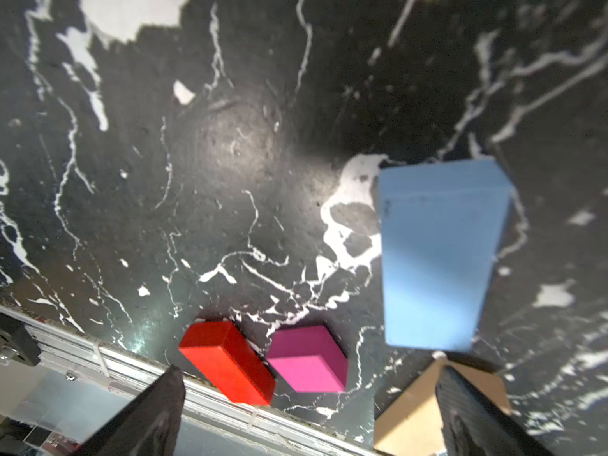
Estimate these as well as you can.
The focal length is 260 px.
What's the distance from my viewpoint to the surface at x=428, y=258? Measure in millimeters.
71 mm

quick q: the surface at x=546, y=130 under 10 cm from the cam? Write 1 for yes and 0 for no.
1

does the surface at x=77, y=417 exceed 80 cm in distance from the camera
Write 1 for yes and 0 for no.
0

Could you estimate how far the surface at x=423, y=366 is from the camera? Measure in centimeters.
12.6 cm

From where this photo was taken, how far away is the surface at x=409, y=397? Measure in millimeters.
134 mm

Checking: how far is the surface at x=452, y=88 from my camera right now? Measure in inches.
2.4 in

